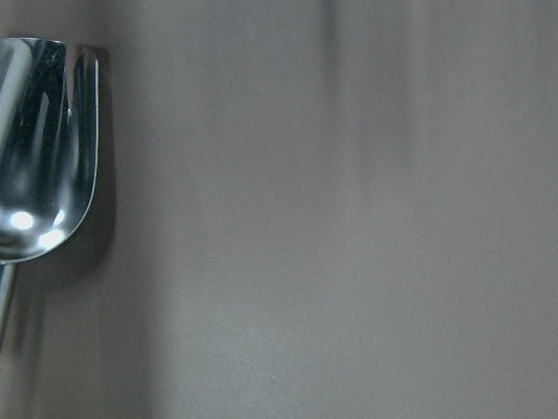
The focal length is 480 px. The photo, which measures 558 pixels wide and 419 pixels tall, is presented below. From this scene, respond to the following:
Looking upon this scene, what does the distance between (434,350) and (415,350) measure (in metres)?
0.012

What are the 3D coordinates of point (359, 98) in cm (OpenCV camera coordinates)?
(5.0, -6.9, 30.3)

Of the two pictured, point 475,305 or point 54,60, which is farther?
point 475,305

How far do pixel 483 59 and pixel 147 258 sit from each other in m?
0.245

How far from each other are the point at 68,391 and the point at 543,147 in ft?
1.110

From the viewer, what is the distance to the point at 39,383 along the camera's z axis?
0.301 m

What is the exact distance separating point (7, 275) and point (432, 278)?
25.0cm

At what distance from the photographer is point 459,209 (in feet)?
1.018

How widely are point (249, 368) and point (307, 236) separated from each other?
3.59 inches

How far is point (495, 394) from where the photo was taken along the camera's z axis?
1.039ft

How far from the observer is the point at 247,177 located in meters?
0.302

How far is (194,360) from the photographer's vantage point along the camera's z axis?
12.00 inches

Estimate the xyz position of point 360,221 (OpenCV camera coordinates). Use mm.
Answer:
(51, 7, 306)

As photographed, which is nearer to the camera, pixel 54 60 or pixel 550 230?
pixel 54 60

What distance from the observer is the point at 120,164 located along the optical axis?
0.298m

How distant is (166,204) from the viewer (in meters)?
0.300

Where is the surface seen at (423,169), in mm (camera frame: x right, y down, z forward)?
(91, -25, 307)

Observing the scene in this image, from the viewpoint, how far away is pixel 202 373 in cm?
30.5

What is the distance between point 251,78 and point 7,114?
14.0cm

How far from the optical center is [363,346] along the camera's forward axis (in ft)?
1.018
